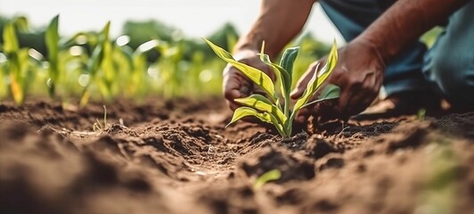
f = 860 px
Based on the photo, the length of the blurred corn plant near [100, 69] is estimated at 0.4 meters.
